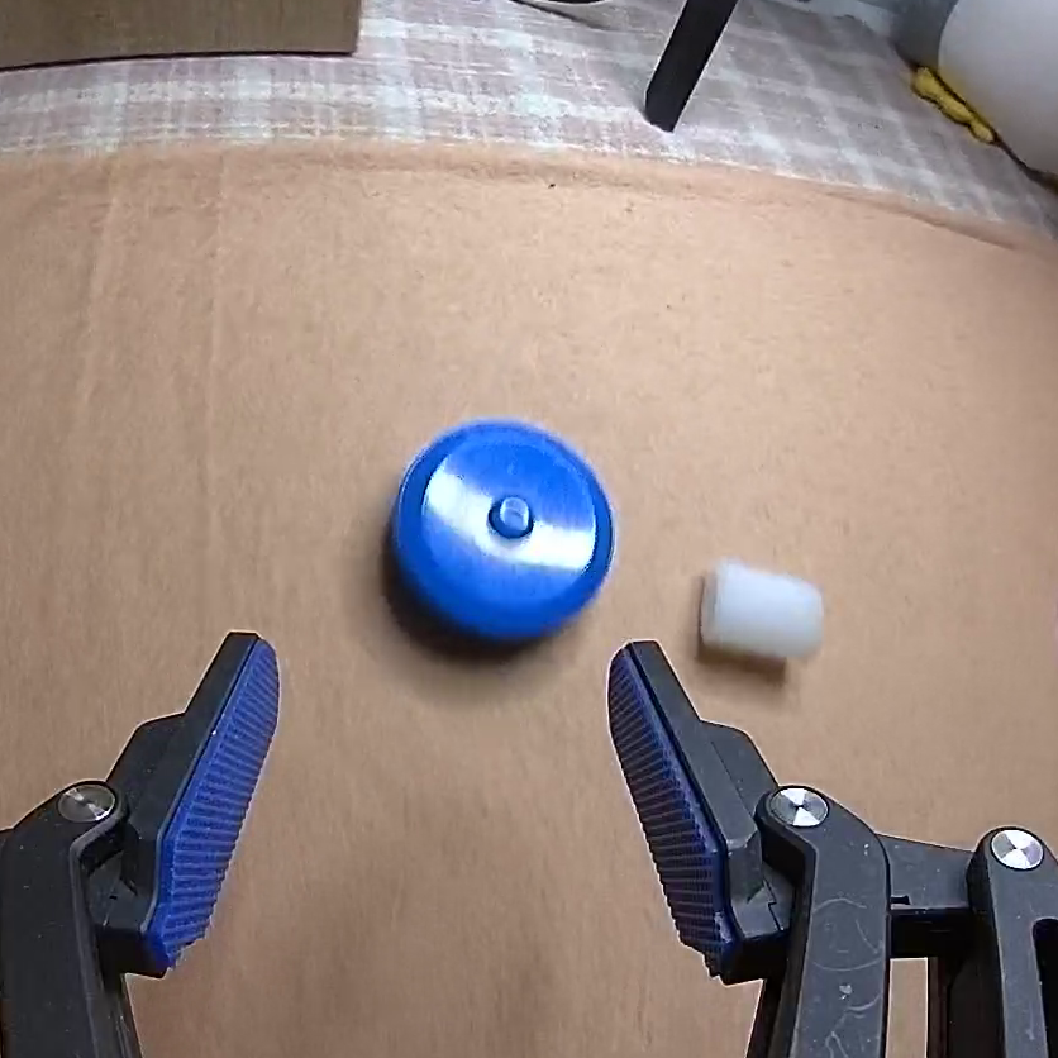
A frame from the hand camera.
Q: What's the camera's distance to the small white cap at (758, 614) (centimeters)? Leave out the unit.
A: 17.4
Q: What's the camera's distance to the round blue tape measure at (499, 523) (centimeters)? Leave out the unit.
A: 17.0
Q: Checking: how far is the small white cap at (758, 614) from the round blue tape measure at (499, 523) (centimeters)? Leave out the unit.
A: 6.7
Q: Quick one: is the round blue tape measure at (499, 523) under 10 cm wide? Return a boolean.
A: True
